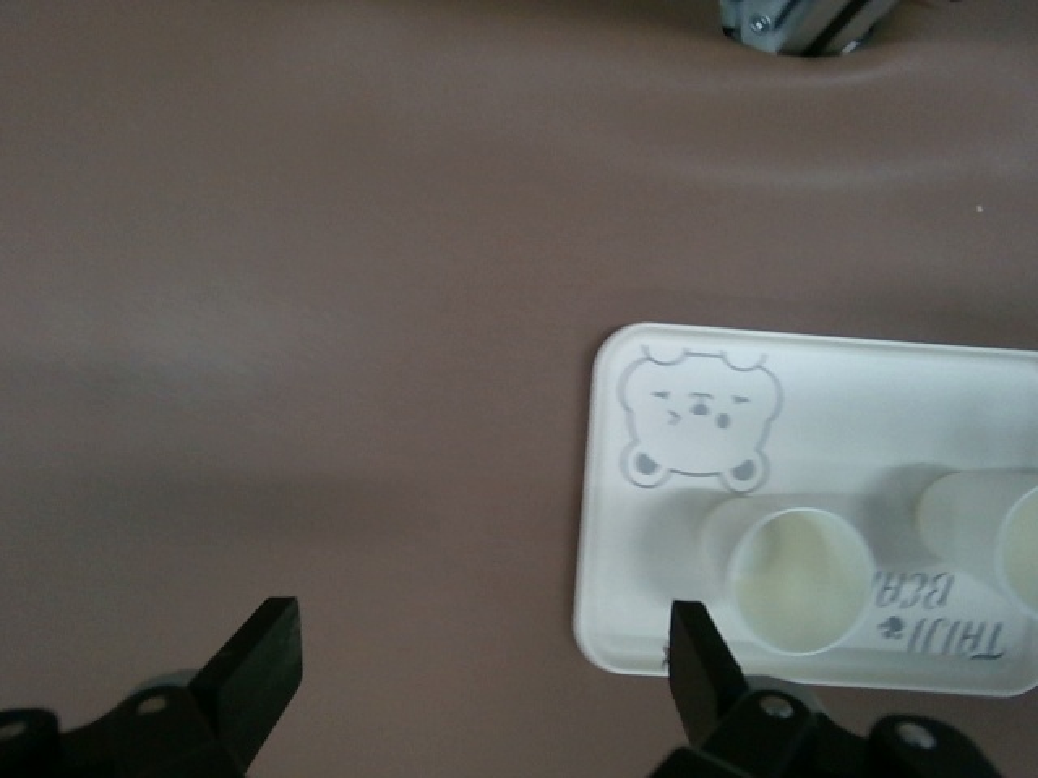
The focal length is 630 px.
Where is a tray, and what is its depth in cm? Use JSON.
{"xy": [849, 425], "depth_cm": 39.9}
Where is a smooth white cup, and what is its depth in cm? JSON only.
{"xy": [795, 563], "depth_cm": 40.0}
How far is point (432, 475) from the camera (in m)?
0.398
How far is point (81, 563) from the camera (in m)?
0.397
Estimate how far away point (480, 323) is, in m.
0.395
